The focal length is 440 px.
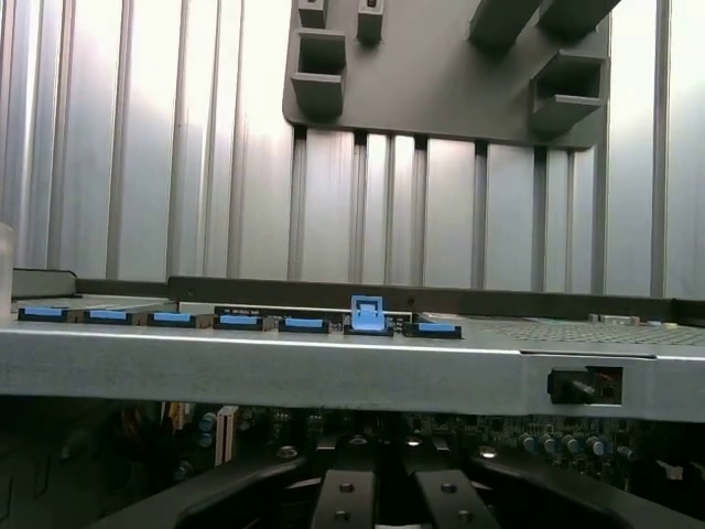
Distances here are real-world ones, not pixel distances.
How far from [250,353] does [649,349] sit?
11.3 cm

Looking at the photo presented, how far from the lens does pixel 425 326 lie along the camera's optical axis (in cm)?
13.4

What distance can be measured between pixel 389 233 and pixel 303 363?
0.594 feet

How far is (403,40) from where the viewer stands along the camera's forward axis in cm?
28.4

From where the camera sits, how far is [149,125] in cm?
28.4

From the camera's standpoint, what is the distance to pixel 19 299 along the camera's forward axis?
0.22 m

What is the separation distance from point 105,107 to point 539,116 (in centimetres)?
28.0

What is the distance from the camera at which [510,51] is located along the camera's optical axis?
28.4 centimetres

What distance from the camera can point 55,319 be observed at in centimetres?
12.8

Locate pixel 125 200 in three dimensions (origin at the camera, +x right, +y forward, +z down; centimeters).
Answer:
(-14.8, 28.2, -4.6)

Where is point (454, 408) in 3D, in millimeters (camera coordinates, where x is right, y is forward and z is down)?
(26, 111, 35)

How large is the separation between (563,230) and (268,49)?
0.23 m

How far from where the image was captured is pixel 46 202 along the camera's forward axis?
281 mm

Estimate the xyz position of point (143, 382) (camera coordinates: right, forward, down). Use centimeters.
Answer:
(-5.4, 11.1, 2.9)

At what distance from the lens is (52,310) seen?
5.22 inches

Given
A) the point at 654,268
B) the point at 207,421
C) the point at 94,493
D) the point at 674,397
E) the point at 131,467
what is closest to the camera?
the point at 674,397

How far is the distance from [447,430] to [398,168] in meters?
0.17

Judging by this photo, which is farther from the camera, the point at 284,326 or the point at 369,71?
the point at 369,71

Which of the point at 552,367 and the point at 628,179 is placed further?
the point at 628,179

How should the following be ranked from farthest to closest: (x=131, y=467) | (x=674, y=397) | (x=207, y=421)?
(x=207, y=421) > (x=131, y=467) > (x=674, y=397)

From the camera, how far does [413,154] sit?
0.937ft

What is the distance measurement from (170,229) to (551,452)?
27.4cm

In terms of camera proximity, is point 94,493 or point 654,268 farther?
point 654,268
